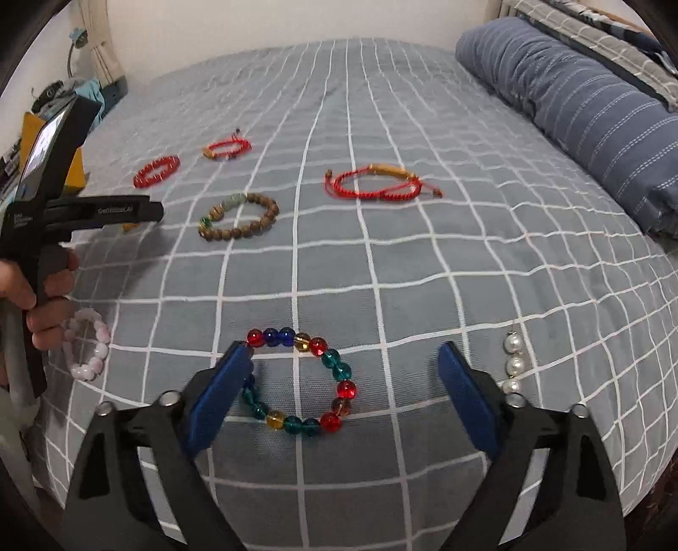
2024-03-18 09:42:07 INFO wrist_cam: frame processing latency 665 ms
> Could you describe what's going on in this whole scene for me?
Several beaded and corded bracelets are spread out on a grey cloth with a white grid pattern, which looks like a bed cover. Two dark gripper fingers with blue pads reach in from the bottom, and a hand on the left holds a black device. A rolled blue quilt or pillow lies at the upper right.
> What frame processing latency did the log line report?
665 ms
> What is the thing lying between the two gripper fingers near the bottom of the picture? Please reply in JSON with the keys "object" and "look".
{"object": "beaded bracelet", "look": "shiny red, blue, green and amber beads in a loop"}
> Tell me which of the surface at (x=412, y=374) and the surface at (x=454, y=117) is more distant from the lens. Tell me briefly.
The surface at (x=454, y=117) lies farther out.
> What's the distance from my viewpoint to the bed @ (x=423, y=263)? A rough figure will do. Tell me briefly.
Maybe 169 mm.
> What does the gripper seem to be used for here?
Probably picking up or arranging bracelets
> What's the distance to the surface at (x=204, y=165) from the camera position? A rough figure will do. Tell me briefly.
262 mm from the camera.
